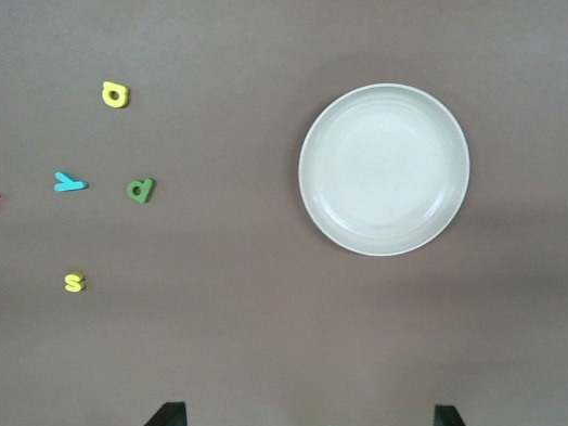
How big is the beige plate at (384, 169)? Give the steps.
True span ≈ 20.0 cm
Edges: (384, 84), (384, 256)
Apparent span = 256 - 84 = 172 px
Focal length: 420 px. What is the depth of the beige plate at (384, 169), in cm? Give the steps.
Distance from the camera = focal length × true span / apparent span = 420 × 20.0 / 172 = 48.8 cm
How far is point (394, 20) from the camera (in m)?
0.453
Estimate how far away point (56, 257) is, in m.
0.538
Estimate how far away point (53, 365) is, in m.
0.593
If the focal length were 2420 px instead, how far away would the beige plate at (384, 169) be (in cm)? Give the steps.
Distance from the camera = focal length × true span / apparent span = 2420 × 20.0 / 172 = 281.4 cm
